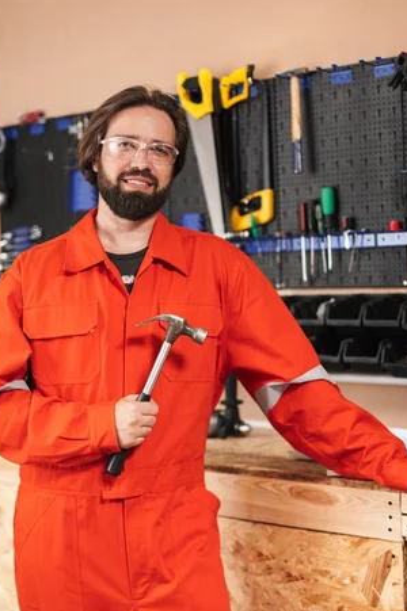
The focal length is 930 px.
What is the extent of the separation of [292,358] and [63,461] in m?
0.57

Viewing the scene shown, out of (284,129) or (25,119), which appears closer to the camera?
(284,129)

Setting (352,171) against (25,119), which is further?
(25,119)

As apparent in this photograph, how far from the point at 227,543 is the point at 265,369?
62cm

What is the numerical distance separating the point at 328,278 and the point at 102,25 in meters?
1.49

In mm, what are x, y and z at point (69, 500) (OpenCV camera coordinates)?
(-294, 430, 2038)

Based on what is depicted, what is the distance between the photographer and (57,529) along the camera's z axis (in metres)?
2.03

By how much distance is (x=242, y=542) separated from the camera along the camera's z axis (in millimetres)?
2477

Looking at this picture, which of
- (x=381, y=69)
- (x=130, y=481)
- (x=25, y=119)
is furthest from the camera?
(x=25, y=119)

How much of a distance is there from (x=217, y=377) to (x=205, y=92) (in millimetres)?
1486

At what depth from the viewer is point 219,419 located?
2.96 meters

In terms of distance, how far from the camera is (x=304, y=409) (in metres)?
2.12

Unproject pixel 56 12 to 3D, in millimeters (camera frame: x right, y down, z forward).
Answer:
(-627, -1248, 4001)

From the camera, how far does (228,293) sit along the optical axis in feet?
7.17

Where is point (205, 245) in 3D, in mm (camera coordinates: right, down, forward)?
(5, -142, 2224)

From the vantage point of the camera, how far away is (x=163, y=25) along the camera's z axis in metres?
3.65

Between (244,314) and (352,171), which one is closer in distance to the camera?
(244,314)

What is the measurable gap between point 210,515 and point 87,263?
0.64 m

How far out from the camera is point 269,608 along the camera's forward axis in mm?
2415

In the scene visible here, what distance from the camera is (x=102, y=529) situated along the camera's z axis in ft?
6.59

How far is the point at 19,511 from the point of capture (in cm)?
213

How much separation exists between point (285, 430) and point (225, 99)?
1.59 metres

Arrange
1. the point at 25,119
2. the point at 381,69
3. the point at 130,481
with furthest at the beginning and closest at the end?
the point at 25,119
the point at 381,69
the point at 130,481
